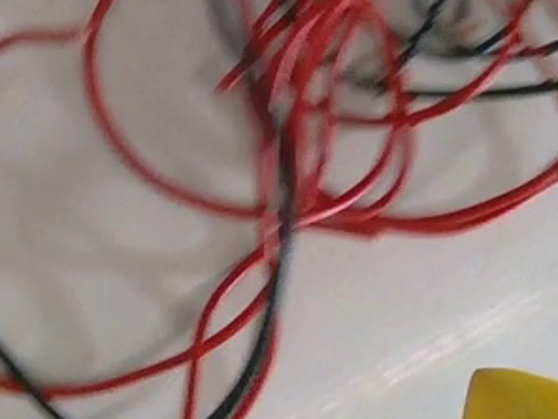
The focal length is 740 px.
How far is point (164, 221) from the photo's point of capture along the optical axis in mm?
206

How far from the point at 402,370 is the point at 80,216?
0.10m

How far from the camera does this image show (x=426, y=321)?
23.0cm

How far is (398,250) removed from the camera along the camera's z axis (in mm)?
227

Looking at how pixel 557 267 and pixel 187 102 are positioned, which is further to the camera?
pixel 557 267

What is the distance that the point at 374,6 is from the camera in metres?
0.22

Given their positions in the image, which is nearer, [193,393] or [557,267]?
[193,393]

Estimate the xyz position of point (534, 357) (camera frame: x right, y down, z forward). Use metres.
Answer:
(0.078, 0.045, 0.241)

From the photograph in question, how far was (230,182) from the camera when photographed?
21.1 cm

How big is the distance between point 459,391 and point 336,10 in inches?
4.70

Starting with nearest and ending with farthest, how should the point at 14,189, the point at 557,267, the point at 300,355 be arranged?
the point at 14,189, the point at 300,355, the point at 557,267

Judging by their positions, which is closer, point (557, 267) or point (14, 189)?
point (14, 189)

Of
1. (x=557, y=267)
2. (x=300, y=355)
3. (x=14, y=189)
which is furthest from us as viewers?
(x=557, y=267)

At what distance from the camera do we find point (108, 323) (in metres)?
0.20

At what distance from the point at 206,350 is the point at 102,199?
0.166 ft

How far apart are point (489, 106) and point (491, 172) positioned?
0.067 ft

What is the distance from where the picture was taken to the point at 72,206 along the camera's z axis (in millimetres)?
199

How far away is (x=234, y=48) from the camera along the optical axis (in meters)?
0.21

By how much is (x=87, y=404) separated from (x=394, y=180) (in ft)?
0.35

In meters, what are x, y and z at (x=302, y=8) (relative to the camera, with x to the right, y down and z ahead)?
(0.007, -0.058, 0.211)

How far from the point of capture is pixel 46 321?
0.650 ft

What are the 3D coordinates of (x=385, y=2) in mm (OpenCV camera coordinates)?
(32, -63, 223)

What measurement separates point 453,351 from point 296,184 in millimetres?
70
